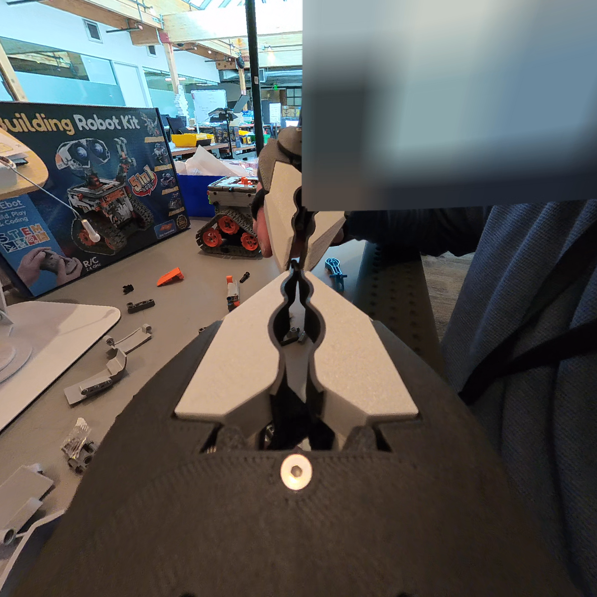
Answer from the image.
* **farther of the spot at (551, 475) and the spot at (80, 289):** The spot at (80, 289)
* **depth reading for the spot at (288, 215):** 0.176 m
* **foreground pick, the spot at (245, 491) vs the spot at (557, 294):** The spot at (245, 491)
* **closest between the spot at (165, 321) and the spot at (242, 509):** The spot at (242, 509)
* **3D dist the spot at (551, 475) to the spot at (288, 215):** 0.230 m
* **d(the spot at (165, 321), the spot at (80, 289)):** 0.176 m
